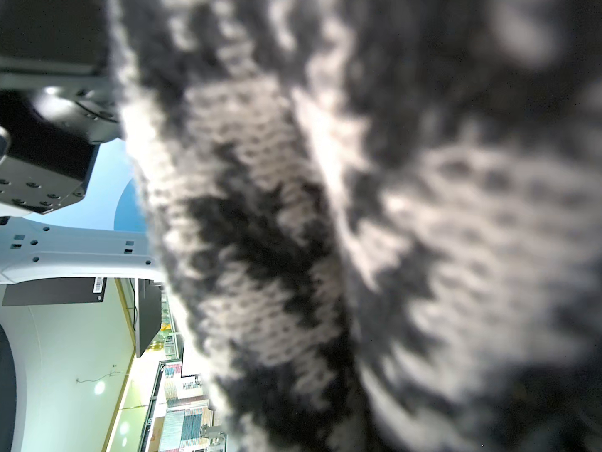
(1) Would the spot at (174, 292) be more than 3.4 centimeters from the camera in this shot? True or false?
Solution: true
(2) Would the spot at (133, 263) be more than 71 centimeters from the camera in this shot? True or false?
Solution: false
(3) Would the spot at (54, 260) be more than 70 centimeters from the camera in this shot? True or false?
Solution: false
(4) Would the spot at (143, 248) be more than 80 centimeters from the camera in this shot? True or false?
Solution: false
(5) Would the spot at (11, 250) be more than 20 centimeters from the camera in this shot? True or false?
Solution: true
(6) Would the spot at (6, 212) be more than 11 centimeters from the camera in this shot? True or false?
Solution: true
